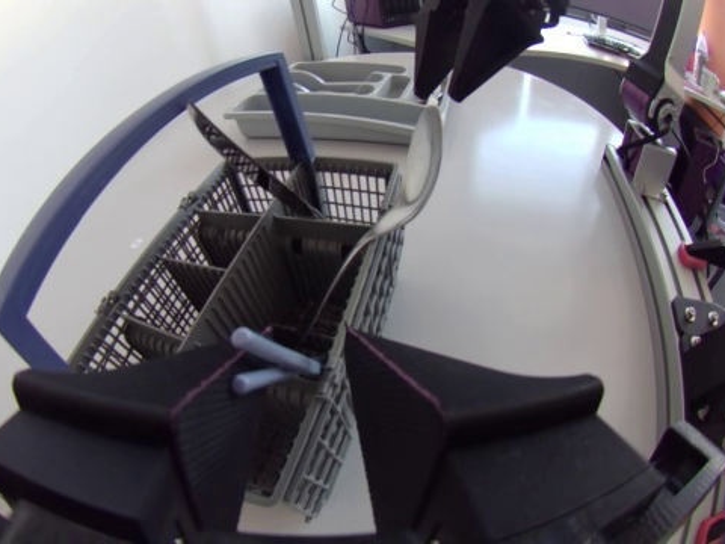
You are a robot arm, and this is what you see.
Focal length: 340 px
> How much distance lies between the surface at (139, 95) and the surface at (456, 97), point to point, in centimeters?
72.2 centimeters
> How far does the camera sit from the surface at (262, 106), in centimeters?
55.6 centimeters
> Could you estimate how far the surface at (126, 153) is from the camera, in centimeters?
9.0 centimeters
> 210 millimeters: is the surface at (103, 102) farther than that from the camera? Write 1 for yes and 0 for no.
1
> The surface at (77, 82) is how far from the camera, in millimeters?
412 millimeters
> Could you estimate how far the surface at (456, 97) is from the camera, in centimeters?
19.8 centimeters
